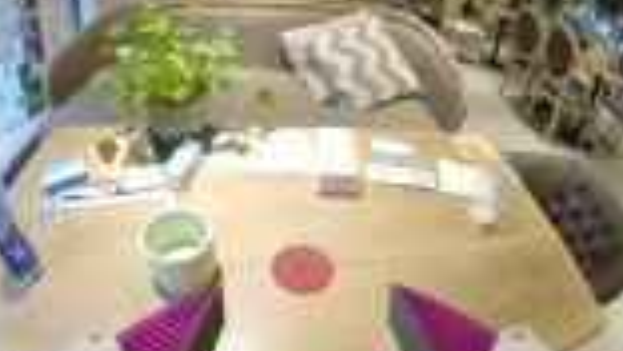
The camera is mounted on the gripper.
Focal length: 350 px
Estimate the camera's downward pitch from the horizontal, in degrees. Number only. 38
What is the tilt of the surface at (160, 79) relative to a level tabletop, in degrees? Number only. 62
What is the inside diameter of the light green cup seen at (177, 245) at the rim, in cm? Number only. 8.9
